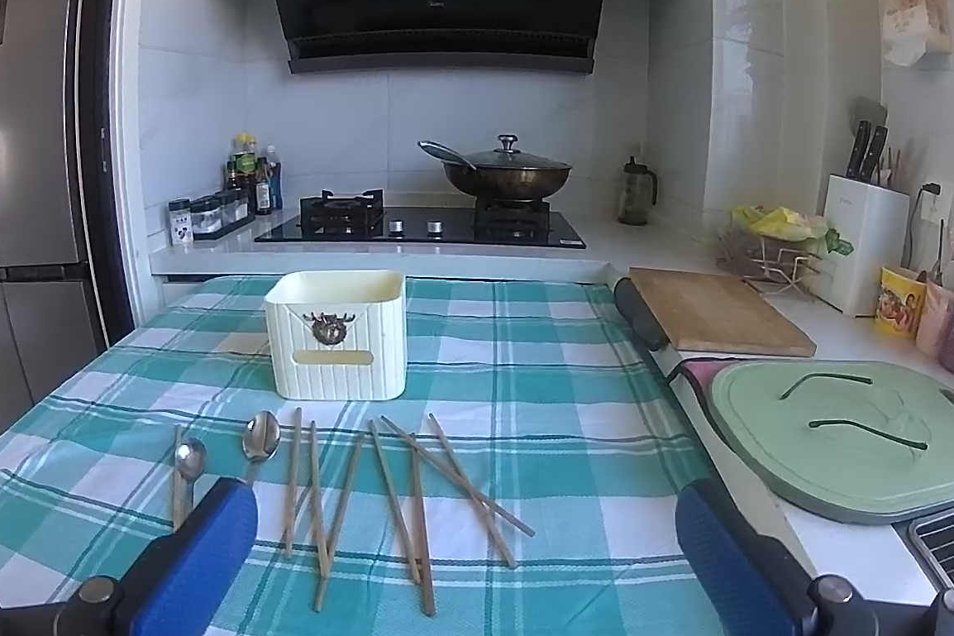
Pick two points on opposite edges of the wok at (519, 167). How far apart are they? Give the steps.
Real size ≈ 29.9 cm
Opposite edges: (445, 167), (570, 167)
Size in the image = 570 - 445 = 125 px
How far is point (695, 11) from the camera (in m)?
0.935
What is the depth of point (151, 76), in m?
0.920
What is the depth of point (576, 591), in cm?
34.5
